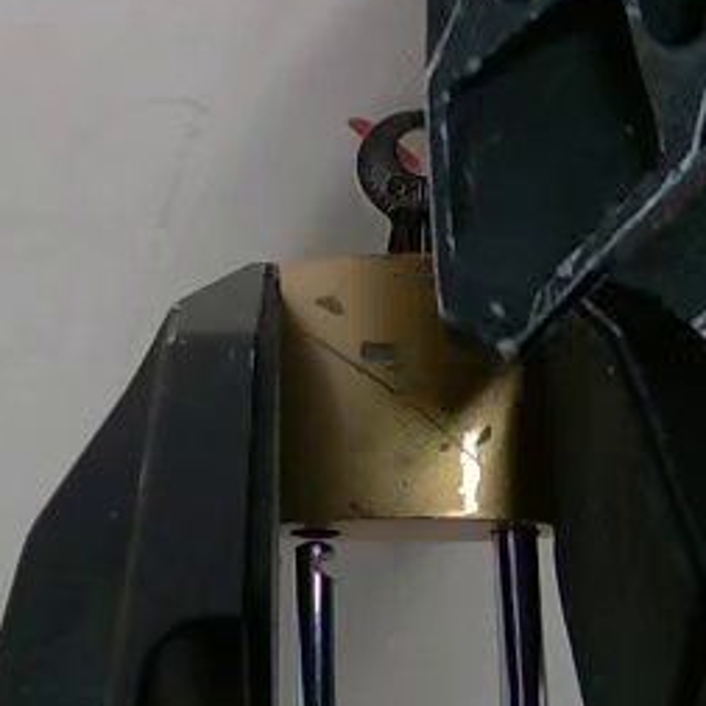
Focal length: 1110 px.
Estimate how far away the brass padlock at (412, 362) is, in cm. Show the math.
Physical span ≈ 2.1 cm
Opposite edges: (411, 255), (414, 520)
Span in pixels = √((414 - 411)² + (520 - 255)²) = 265 px
Distance = focal length × physical span / span in pixels = 1110 × 2.1 / 265 = 8.8 cm
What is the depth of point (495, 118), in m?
0.076
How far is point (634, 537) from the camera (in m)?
0.069
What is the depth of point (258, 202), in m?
0.194
